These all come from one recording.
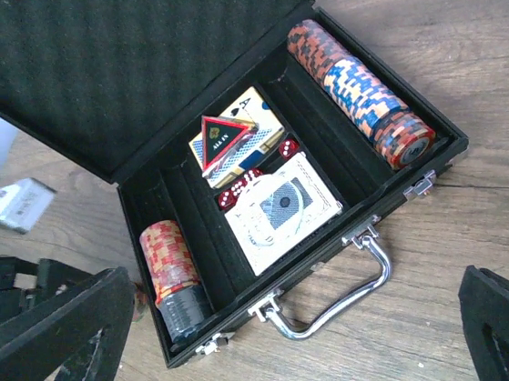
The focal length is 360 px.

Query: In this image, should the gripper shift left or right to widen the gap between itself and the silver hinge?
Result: left
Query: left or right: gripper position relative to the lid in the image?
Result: right
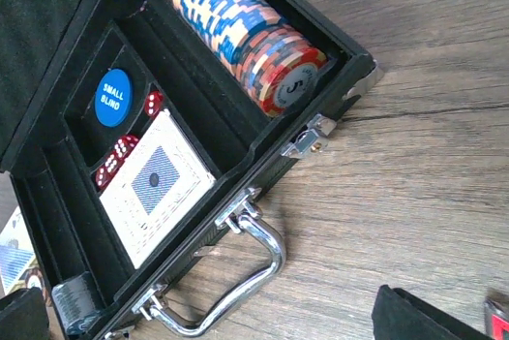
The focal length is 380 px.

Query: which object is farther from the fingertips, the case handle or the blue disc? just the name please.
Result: blue disc
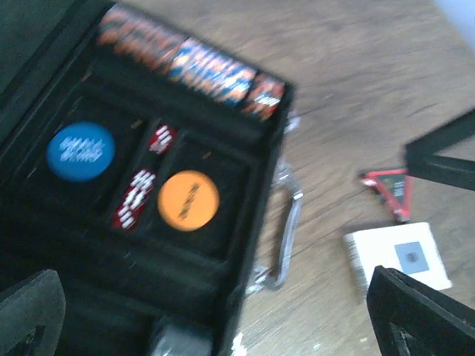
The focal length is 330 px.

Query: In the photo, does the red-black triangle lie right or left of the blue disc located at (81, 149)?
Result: right
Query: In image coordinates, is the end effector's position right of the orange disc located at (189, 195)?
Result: Yes
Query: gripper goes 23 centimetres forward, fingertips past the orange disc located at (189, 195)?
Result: Yes
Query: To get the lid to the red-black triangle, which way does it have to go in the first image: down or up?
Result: down
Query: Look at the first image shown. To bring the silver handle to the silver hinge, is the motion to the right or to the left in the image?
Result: right
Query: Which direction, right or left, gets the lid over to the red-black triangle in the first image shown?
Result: right
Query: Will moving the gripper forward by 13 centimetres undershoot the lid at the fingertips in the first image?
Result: Yes
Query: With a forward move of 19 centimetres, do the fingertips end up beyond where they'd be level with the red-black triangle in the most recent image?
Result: No
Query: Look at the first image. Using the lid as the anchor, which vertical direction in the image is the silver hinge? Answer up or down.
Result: down
